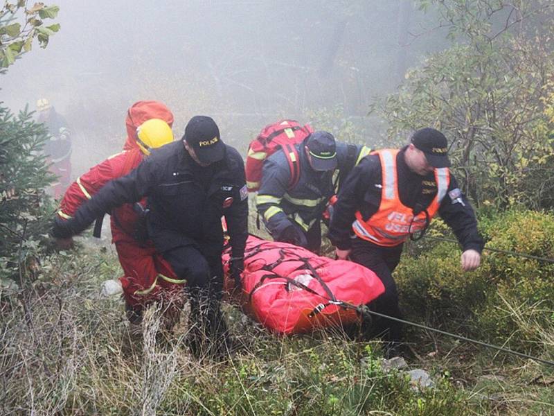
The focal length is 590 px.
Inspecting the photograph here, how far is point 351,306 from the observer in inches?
152

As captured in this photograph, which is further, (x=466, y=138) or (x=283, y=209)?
(x=466, y=138)

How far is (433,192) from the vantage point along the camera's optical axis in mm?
4383

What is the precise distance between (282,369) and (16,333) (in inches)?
56.3

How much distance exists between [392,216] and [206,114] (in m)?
20.4

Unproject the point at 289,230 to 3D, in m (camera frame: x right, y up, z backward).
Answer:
(0.11, -0.20, -5.23)

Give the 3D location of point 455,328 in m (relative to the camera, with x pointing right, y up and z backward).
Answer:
(1.48, -1.00, -4.86)

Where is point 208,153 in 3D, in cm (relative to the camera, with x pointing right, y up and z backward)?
(-47, 37, -398)

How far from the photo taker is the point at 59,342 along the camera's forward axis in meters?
3.05

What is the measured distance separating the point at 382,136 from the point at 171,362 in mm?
13631

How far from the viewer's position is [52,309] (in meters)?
3.39

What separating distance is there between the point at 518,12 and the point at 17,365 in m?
7.79

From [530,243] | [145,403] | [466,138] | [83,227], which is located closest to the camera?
[145,403]

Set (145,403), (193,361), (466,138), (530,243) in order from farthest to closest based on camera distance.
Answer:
(466,138)
(530,243)
(193,361)
(145,403)

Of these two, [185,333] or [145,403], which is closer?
[145,403]

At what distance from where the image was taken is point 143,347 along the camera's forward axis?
11.4ft

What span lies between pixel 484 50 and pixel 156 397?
5.91 m

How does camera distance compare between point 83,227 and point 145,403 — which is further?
point 83,227

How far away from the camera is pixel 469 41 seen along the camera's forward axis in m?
7.62

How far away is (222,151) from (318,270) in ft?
3.62

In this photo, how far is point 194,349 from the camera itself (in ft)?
12.8

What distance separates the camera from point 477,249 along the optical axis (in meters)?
4.23

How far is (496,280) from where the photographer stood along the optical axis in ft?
15.9
